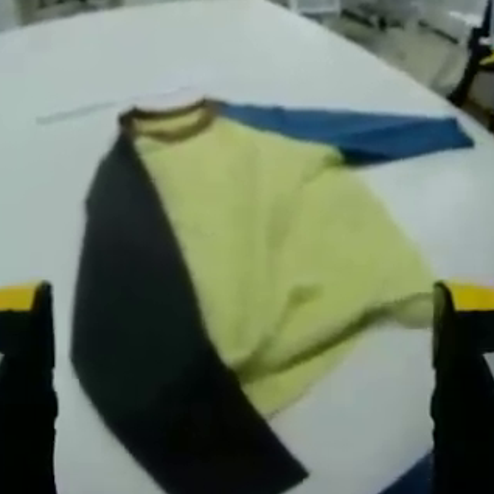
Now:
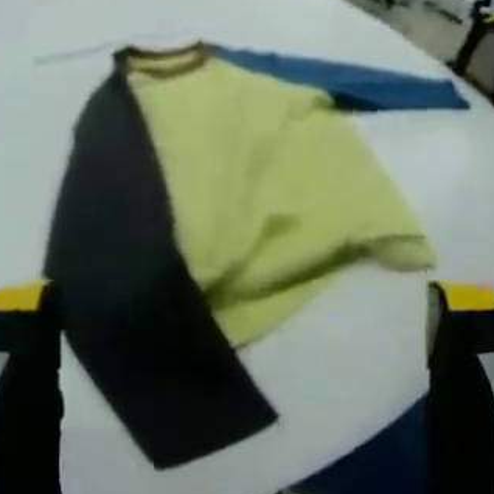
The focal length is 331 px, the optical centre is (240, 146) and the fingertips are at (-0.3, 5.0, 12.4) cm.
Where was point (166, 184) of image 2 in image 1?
[185, 260]
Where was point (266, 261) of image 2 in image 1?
[293, 331]
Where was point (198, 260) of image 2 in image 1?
[225, 341]
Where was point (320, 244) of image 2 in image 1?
[344, 311]
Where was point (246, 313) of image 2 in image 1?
[276, 382]
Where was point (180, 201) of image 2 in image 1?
[201, 278]
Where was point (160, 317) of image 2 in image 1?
[194, 397]
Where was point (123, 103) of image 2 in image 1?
[132, 171]
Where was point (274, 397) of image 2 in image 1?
[304, 457]
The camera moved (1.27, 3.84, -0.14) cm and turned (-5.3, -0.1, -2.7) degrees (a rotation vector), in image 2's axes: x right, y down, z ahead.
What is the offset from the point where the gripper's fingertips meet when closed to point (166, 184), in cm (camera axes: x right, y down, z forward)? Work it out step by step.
Match in image 1: (185, 260)
Lens distortion: too large to triangulate
Estimated depth ≈ 27.4 cm
Right of the camera = (x - centre x) · depth / focal length = (166 - 240) · 27.4 / 331 = -6.1 cm
Down from the camera = (y - centre y) · depth / focal length = (184 - 146) · 27.4 / 331 = 3.1 cm
From the fingertips = (right, down, depth) - fingertips = (-6.1, 3.1, 27.4) - (-0.3, 5.0, 12.4) = (-5.8, -1.9, 15.0) cm
If I closed now, would that point be between the fingertips? no
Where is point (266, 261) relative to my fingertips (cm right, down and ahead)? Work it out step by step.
Match in image 1: (293, 331)
Lens distortion: too large to triangulate
Estimated depth ≈ 23.1 cm
Right of the camera ≈ 1.9 cm
Down from the camera ≈ 8.4 cm
From the fingertips = (right, down, depth) - fingertips = (1.9, 8.4, 23.1) - (-0.3, 5.0, 12.4) = (2.2, 3.4, 10.7) cm
If I closed now, would that point be between the fingertips? no
